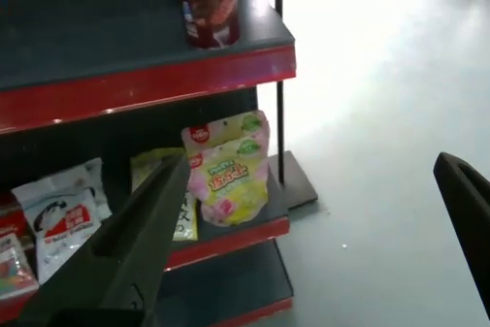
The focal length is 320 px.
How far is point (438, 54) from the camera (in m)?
2.321
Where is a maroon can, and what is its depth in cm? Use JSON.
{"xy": [211, 15], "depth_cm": 34.4}
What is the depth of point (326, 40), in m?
2.346
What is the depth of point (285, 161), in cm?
156.1
